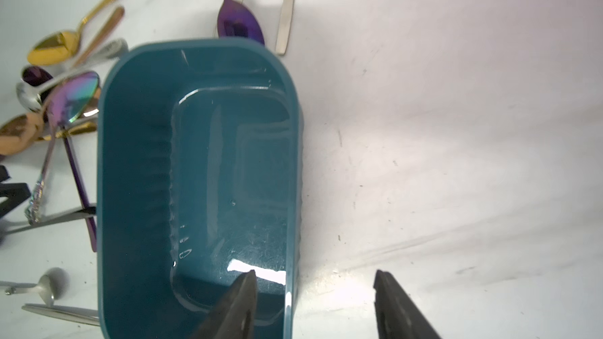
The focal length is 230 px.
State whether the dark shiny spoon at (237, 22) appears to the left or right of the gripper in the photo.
left

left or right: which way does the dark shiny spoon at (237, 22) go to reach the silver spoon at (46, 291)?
left

